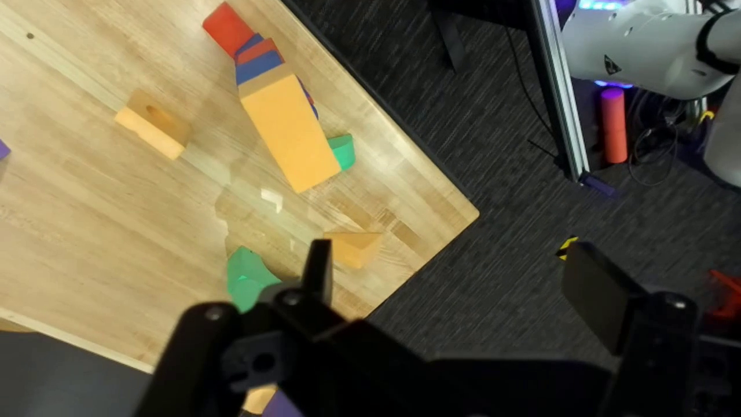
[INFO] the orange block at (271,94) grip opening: 37 mm
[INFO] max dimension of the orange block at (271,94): 83 mm
